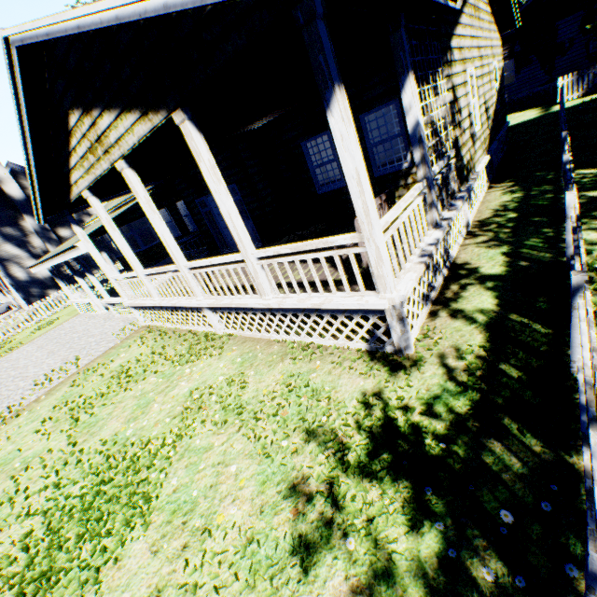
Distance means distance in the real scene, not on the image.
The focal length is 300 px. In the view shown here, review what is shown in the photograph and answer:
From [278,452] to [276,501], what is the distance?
0.63m

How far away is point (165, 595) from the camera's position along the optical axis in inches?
120

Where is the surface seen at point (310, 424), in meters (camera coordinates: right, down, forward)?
(0.17, 1.79, 4.24)

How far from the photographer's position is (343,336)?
535 cm

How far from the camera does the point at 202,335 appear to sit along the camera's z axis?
8.38m

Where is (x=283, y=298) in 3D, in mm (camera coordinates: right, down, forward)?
(-292, -9, 5668)

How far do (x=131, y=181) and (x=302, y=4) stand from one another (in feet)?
16.2

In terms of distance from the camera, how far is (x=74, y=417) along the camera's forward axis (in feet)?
23.1

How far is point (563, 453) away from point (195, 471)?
14.3 ft

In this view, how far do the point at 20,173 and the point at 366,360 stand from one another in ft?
110

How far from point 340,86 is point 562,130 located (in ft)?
34.4

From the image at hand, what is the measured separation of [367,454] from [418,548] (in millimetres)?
1008

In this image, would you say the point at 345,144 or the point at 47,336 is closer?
the point at 345,144

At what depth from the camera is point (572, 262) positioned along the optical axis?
15.4ft

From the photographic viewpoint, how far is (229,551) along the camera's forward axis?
3172 mm

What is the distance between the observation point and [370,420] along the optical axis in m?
3.91

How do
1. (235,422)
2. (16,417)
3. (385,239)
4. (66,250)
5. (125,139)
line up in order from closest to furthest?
1. (385,239)
2. (235,422)
3. (125,139)
4. (16,417)
5. (66,250)

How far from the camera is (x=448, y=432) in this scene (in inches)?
134

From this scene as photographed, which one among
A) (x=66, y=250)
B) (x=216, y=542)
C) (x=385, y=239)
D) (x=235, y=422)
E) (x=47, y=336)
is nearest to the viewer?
(x=216, y=542)

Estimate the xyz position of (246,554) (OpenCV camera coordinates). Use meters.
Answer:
(-0.54, 2.65, 3.09)

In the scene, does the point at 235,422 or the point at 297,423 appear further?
the point at 235,422

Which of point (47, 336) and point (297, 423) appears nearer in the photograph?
point (297, 423)

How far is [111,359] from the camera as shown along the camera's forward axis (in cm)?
941
